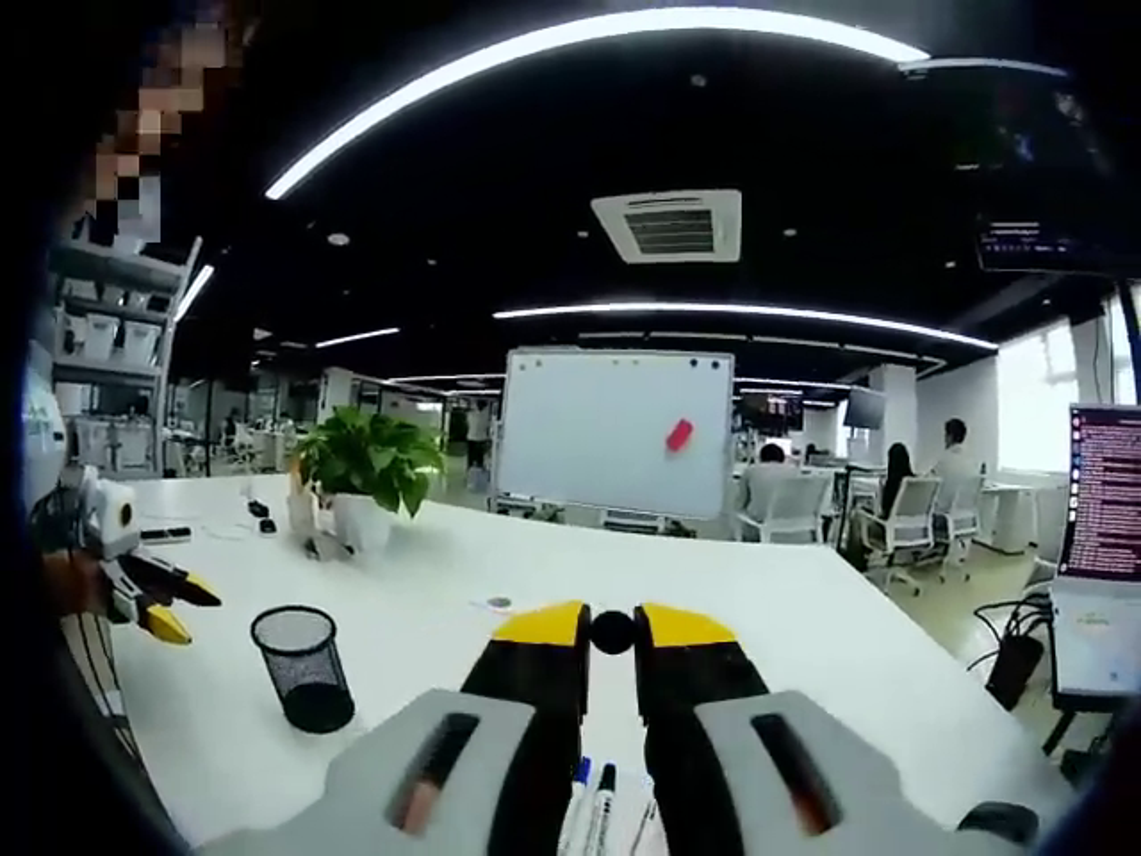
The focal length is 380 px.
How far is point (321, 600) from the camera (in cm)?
44.0
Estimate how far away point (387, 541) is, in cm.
79.3
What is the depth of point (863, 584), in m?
0.621
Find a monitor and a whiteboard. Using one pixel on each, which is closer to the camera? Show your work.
Monitor: at (865, 405), depth: about 318.0 cm
Whiteboard: at (589, 419), depth: about 148.3 cm
Compare the depths: 148.3 < 318.0
Closer to the camera: whiteboard
